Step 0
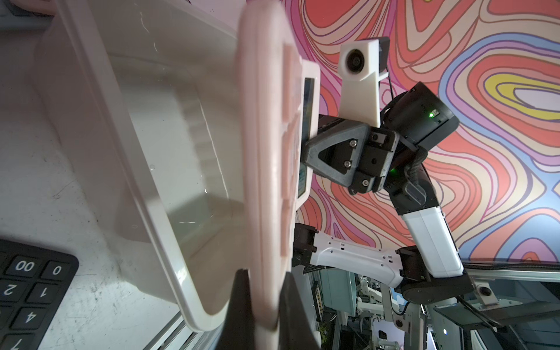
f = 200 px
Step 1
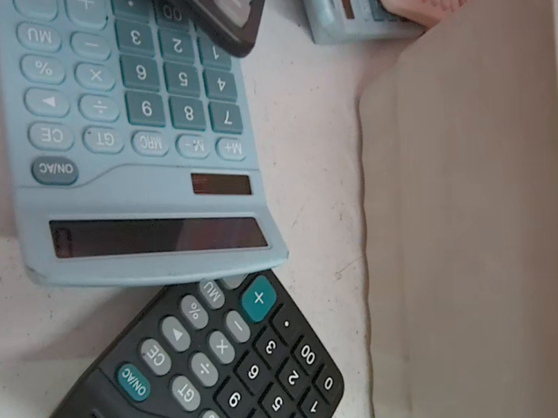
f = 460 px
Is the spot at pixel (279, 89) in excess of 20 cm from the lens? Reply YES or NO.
YES
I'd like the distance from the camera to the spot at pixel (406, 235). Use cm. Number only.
27.9
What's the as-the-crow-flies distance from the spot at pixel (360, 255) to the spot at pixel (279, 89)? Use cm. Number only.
11.1
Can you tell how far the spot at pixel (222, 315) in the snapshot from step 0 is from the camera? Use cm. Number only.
19.4
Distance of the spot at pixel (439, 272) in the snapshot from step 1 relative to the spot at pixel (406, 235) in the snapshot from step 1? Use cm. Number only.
3.2
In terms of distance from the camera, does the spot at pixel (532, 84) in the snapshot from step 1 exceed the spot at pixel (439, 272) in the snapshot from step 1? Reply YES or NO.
NO
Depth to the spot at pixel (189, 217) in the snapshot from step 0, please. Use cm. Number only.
33.5
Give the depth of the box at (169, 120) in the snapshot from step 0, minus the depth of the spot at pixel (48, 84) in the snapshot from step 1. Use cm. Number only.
12.4
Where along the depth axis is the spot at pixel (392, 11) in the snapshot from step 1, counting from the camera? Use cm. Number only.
32.5
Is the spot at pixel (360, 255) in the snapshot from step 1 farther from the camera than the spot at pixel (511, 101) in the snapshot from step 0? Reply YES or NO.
NO
